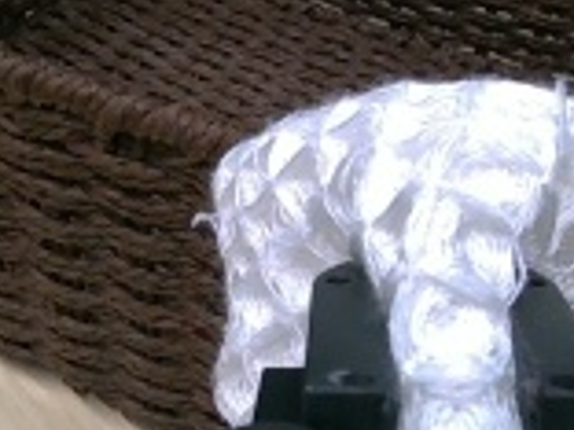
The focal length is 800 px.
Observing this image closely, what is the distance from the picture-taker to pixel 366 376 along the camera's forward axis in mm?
76

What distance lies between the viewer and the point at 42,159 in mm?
185

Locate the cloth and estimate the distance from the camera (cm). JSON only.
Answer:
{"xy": [491, 192], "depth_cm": 9.2}

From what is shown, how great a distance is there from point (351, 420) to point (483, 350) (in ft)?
0.054

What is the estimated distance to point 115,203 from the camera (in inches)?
7.32

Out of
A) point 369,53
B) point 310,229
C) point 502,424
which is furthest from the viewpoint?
point 369,53

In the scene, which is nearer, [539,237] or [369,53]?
[539,237]

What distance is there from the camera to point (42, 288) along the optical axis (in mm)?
220

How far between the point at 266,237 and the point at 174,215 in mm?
66

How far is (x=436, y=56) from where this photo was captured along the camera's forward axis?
15.87 inches

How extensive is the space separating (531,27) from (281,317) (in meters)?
0.312

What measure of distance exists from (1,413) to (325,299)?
19.3 cm

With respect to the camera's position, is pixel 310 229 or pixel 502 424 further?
pixel 310 229

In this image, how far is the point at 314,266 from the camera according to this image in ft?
0.371

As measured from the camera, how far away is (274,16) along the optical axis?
0.421 metres

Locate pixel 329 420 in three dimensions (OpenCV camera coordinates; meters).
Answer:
(0.004, 0.019, 0.074)

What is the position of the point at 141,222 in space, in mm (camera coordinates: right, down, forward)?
(-33, 2, 186)

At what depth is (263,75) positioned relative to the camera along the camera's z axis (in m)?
0.384
